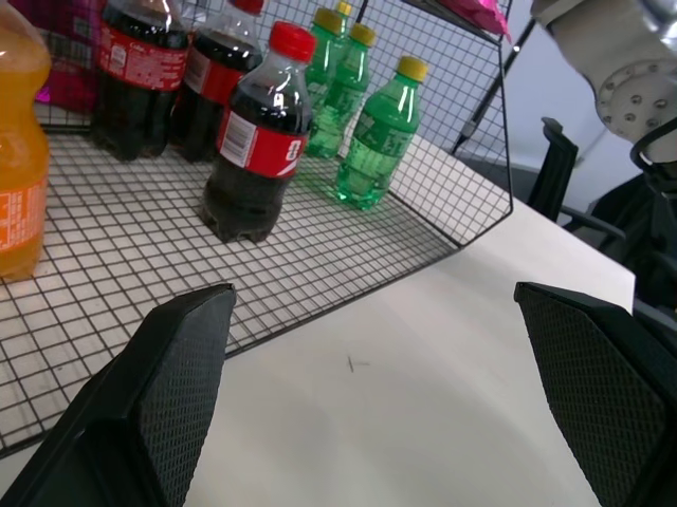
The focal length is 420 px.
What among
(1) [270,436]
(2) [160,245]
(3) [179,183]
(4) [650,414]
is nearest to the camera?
(4) [650,414]

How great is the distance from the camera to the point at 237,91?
0.899 ft

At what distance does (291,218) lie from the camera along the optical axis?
1.285ft

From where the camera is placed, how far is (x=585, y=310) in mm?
79

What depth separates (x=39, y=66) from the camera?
0.573 ft

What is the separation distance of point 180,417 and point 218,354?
0.022 meters

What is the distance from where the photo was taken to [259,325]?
0.881 feet

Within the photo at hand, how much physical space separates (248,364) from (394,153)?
10.73 inches

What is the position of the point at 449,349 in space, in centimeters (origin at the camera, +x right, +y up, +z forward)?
(8.8, -7.4, 32.8)

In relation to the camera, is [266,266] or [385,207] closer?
[266,266]

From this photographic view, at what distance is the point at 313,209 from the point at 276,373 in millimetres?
216

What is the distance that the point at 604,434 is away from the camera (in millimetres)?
70

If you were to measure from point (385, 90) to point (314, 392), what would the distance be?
0.988ft

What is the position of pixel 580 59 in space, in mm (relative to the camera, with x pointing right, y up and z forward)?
(167, 134, 281)

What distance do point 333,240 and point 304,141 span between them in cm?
12.0

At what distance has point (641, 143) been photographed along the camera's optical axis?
286mm

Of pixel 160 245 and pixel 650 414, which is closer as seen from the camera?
pixel 650 414

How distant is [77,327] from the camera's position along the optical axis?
0.215m

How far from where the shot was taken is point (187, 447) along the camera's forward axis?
0.073 m

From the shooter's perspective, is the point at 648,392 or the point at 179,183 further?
the point at 179,183

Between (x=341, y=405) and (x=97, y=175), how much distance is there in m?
0.251

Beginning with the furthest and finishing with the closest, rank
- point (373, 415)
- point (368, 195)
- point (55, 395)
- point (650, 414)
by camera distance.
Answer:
point (368, 195), point (373, 415), point (55, 395), point (650, 414)

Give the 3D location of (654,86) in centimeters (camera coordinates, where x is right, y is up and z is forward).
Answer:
(20.6, 11.0, 26.6)
